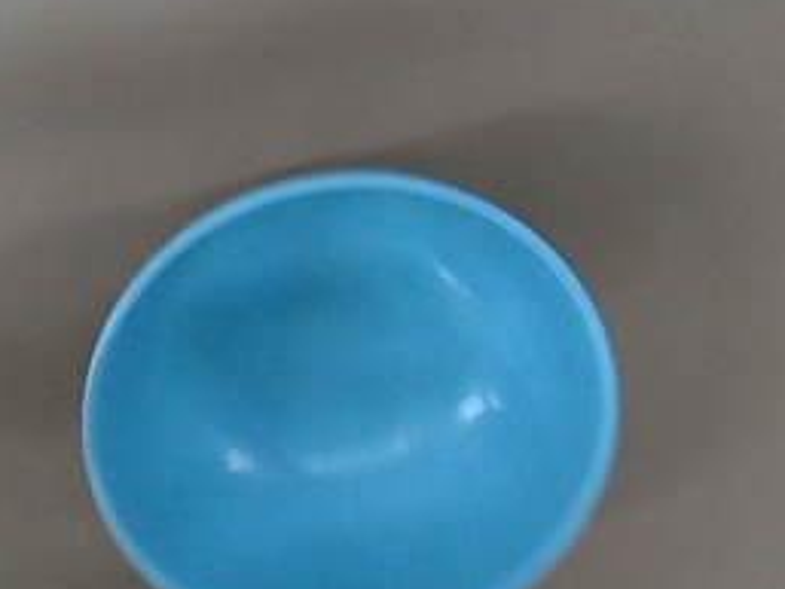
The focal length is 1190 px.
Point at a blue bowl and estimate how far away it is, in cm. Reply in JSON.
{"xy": [355, 383], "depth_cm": 33.8}
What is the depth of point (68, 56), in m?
0.315
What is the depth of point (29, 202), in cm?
32.8
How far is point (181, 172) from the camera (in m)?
0.327
